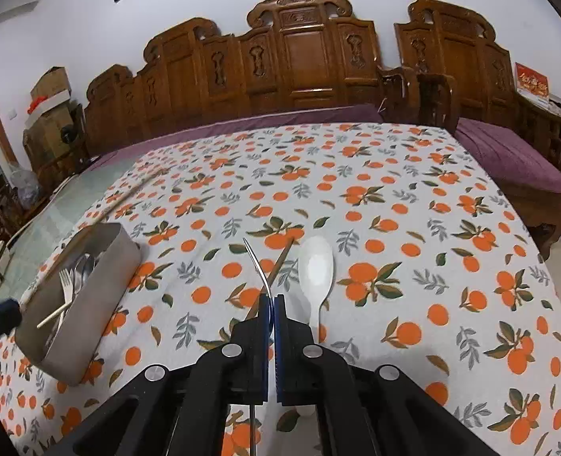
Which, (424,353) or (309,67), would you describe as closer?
(424,353)

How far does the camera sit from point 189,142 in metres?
0.63

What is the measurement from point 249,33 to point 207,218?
1.18 metres

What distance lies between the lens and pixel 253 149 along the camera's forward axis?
48.9 centimetres

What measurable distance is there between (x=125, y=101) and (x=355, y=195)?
171.9 centimetres

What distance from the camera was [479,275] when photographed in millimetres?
182

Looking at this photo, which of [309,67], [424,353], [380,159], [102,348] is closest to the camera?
[424,353]

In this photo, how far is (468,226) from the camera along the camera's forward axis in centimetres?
23.3

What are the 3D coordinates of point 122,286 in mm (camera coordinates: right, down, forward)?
(-187, 67, 241)

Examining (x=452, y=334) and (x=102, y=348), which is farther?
(x=102, y=348)

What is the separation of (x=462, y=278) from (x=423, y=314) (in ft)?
0.21

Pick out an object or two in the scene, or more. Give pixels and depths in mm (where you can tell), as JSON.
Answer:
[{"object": "table", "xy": [411, 180], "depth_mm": 319}, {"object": "steel fork", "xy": [257, 267]}]

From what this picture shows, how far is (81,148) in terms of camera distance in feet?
4.68

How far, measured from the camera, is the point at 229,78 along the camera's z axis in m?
1.10

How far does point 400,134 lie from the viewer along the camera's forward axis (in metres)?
0.46

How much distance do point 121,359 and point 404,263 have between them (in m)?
0.29

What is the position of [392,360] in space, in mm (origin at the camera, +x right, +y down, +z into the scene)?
(85, 97, 149)

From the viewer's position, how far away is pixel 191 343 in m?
0.19
